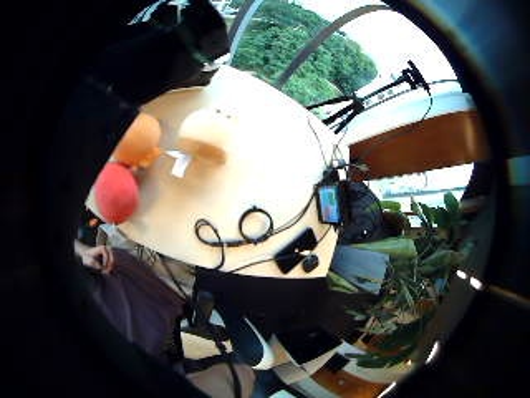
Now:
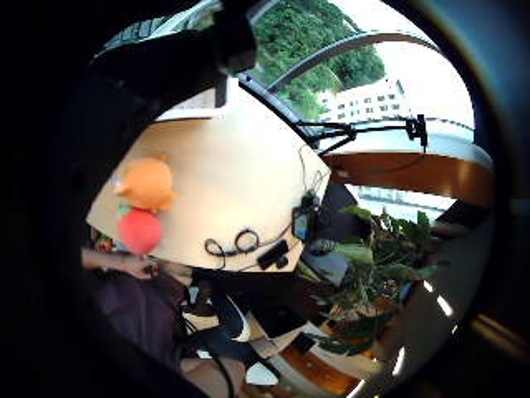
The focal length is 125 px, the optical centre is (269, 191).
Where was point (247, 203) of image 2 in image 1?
[253, 172]
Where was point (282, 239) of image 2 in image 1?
[306, 226]
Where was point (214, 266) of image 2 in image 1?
[209, 263]
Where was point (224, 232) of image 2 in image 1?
[223, 212]
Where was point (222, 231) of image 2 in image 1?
[221, 210]
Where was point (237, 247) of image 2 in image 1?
[242, 235]
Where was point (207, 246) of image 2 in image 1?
[199, 229]
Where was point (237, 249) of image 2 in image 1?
[242, 237]
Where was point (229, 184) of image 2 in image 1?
[228, 148]
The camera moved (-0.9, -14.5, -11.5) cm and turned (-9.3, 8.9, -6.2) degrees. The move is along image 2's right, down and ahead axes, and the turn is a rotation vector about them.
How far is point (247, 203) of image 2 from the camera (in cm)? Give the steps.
In image 1: (253, 172)
Lens distortion: small
With the camera's turn undone = (253, 172) rotated by (9.3, -8.9, 6.2) degrees = (235, 147)
Parallax in y = 147 - 203 = -56 px
Pixels from centre = 147 - 191 = -44 px
Depth = (focal length · move down - pixels from centre · move ahead) / parallax = (125 · (-14.5) - (-44) · (-11.5)) / (-56) = (-1812.5 - 506) / (-56) = -2318.5 / (-56) = 41.4 cm
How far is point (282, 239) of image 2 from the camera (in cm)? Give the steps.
In image 1: (306, 226)
Lens distortion: small
With the camera's turn undone = (306, 226) rotated by (9.3, -8.9, 6.2) degrees = (282, 207)
Parallax in y = 207 - 239 = -32 px
Pixels from centre = 207 - 191 = 16 px
Depth = (focal length · move down - pixels from centre · move ahead) / parallax = (125 · (-14.5) - 16 · (-11.5)) / (-32) = (-1812.5 - (-184)) / (-32) = -1628.5 / (-32) = 50.9 cm
